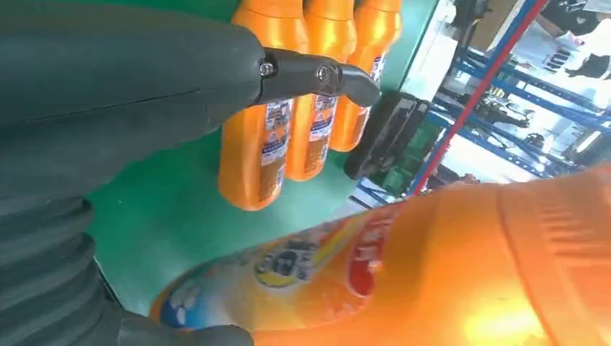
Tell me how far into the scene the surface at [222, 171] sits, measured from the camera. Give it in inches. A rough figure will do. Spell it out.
fourteen inches
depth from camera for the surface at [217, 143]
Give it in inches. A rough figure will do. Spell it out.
fifteen inches
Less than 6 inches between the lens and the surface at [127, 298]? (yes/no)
no
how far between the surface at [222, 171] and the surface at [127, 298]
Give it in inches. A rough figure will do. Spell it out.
eight inches
